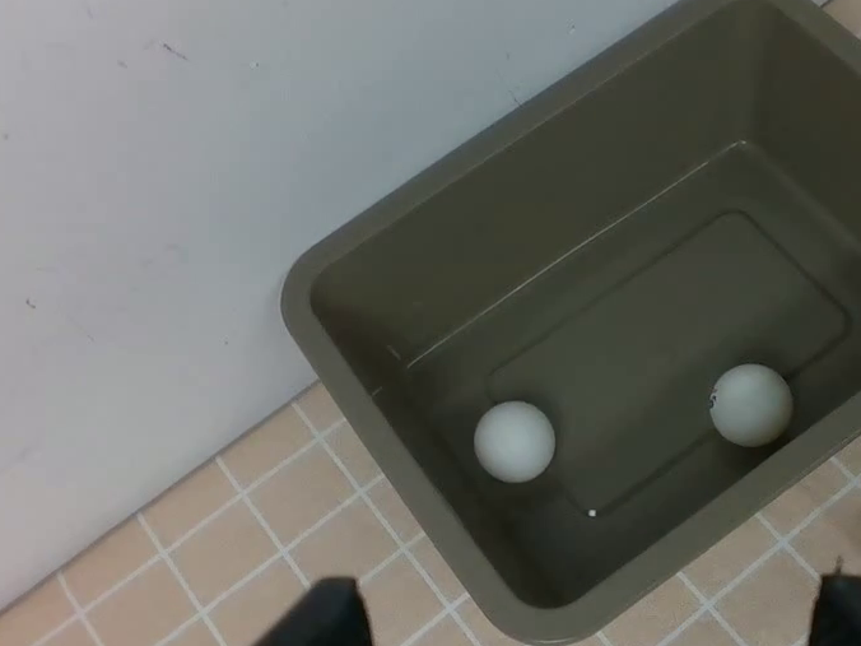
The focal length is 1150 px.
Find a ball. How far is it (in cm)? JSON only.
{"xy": [512, 430], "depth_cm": 54.6}
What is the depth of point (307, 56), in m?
0.46
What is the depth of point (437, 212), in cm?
55.7
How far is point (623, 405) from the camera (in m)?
0.59
